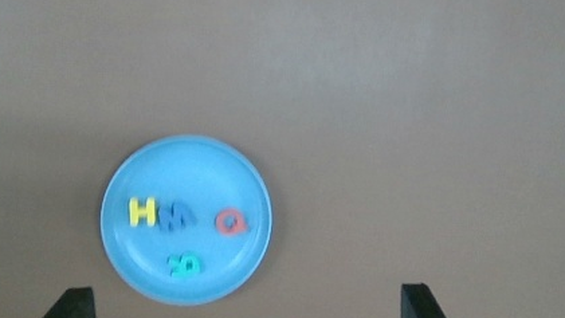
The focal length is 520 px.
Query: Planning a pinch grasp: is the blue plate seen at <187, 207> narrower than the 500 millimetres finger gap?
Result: yes
